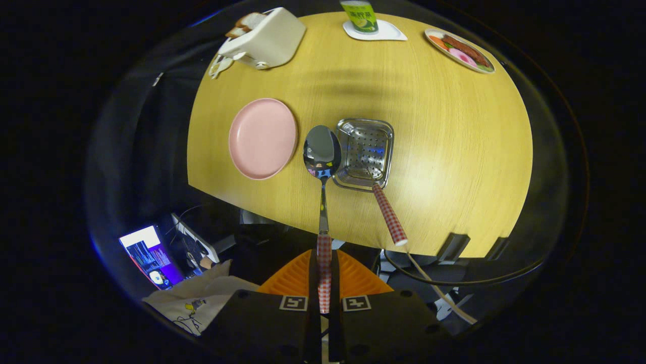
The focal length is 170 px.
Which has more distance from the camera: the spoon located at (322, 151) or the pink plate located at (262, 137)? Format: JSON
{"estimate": "pink plate"}
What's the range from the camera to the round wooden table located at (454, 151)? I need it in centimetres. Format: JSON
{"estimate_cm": 22.8}
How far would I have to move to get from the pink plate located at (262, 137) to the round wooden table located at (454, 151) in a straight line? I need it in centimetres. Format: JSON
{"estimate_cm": 40.3}
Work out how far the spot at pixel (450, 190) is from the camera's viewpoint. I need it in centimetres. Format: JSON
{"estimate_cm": 24.6}
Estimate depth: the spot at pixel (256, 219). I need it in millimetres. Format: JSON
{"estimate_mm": 1461}
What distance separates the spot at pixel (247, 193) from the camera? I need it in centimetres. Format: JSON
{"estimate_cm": 40.9}
